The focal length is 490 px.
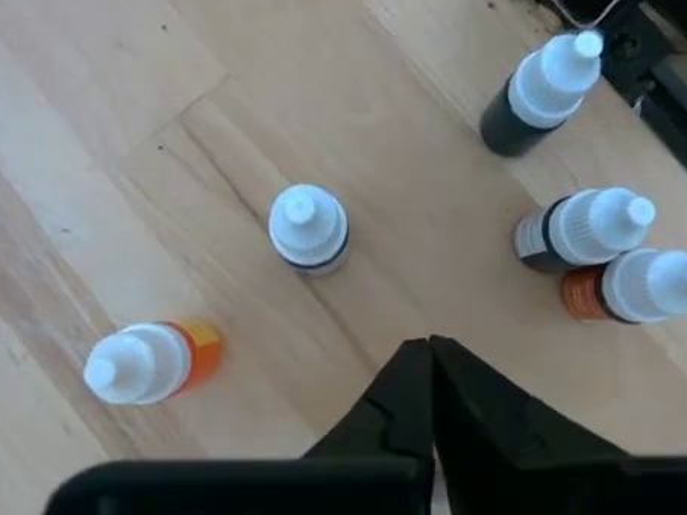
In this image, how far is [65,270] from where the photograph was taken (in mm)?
144

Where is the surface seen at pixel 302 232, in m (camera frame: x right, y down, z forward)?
(-0.008, -0.005, 0.102)

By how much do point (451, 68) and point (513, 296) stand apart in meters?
0.07

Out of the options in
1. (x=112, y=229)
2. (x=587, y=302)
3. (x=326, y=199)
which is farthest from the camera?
(x=112, y=229)

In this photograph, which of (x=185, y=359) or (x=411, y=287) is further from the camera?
(x=411, y=287)

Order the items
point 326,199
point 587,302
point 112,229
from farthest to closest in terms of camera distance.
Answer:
point 112,229
point 587,302
point 326,199

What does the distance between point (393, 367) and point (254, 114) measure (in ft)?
0.31

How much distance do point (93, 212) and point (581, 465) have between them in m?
0.14

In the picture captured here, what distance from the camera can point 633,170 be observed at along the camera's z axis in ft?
0.47

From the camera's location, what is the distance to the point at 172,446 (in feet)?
0.45

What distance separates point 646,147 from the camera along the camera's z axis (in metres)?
0.14

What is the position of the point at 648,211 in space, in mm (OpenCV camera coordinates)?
(61, -9, 94)

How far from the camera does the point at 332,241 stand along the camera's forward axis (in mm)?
109

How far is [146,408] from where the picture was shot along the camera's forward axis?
0.14 meters

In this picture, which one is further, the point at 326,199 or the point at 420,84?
the point at 420,84

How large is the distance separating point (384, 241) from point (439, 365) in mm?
60

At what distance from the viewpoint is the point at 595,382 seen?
13.7cm

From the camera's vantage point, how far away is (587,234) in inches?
4.12

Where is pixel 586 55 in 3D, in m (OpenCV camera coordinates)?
(0.051, -0.042, 0.099)

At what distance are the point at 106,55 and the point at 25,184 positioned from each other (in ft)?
0.15

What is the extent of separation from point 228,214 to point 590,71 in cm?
10.0

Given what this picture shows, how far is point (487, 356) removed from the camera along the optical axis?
138 millimetres

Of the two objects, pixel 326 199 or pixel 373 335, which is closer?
pixel 326 199
